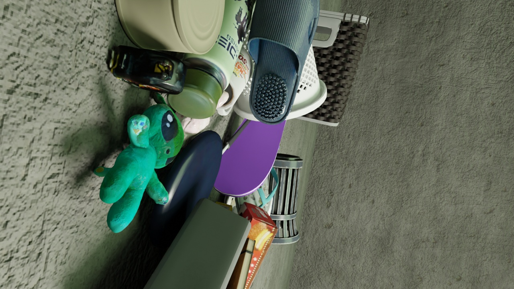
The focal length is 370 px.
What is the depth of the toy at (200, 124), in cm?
55.1
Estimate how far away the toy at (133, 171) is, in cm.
43.1
